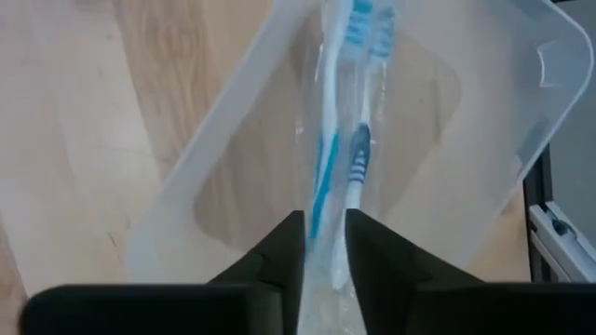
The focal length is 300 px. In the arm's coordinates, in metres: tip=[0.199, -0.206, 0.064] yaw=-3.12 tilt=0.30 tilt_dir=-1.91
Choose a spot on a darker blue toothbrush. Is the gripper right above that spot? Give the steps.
Darker blue toothbrush: at (361, 163)
Where the gripper would land: (302, 192)
Offset right in the image ≈ 0.032 m
Offset up in the image ≈ 0.019 m
Image right, in the arm's axes = (cos(yaw), sin(yaw)) = (cos(-3.12), sin(-3.12)) = (-1.000, -0.022)
Image up, in the arm's axes = (-sin(yaw), cos(yaw)) = (0.022, -1.000)
Move = offset right × image right + offset up × image up = 0.032 × (-1.000, -0.022) + 0.019 × (0.022, -1.000) = (-0.032, -0.020) m
New position = tip + move = (0.199, -0.206) + (-0.032, -0.020) = (0.167, -0.226) m
Distance to move = √((-0.032)² + (-0.020)²) = 0.038 m
Lined up (within 0.02 m)? 0.038 ≥ 0.02, so no
